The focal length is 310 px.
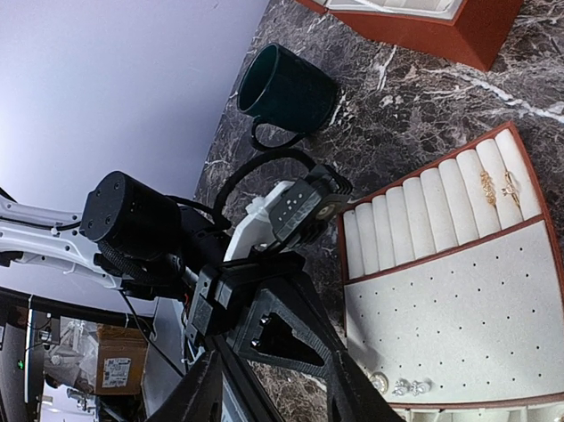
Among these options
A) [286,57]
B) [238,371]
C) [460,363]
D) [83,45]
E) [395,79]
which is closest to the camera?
[460,363]

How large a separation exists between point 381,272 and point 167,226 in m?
0.160

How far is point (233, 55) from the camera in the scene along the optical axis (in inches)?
27.50

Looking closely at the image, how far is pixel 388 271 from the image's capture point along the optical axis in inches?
7.70

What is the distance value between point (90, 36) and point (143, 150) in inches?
12.24

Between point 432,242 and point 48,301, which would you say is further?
point 48,301

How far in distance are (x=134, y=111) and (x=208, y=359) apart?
686mm

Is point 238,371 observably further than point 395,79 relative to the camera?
Yes

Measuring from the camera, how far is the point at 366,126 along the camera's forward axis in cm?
27.7

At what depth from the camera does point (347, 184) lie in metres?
0.185

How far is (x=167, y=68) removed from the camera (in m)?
0.634

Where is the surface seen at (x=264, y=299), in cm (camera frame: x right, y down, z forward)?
(-1.1, 5.7, 19.1)

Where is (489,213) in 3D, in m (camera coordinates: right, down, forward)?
(0.118, 0.001, 0.147)

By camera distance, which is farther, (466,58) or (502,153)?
(466,58)

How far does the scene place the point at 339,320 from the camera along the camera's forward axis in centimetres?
25.0

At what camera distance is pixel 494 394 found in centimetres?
11.2

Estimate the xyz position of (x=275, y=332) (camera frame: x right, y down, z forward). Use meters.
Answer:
(-0.004, 0.087, 0.207)

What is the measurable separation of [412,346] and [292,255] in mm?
119

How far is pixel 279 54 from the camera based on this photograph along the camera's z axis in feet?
0.921

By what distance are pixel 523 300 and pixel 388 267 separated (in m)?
0.096

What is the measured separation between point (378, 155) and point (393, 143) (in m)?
0.018

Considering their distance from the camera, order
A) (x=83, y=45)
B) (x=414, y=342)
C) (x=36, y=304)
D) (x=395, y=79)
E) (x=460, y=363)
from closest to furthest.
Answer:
(x=460, y=363)
(x=414, y=342)
(x=395, y=79)
(x=83, y=45)
(x=36, y=304)

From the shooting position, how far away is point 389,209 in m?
0.210
